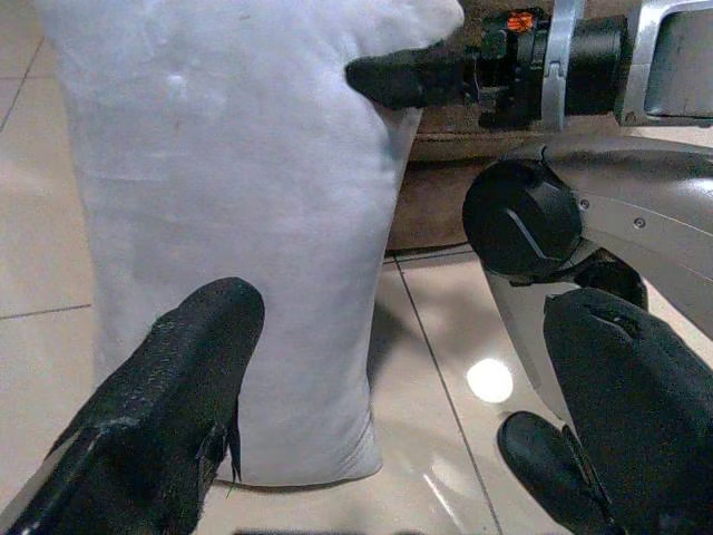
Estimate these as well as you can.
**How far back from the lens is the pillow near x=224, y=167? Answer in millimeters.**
275mm.

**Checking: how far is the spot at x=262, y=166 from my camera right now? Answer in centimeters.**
28cm.

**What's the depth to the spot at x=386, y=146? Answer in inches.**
12in.

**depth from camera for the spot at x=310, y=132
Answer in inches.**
11in.

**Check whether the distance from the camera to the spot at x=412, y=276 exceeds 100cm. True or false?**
False.

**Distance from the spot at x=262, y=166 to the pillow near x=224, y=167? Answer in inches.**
1in.

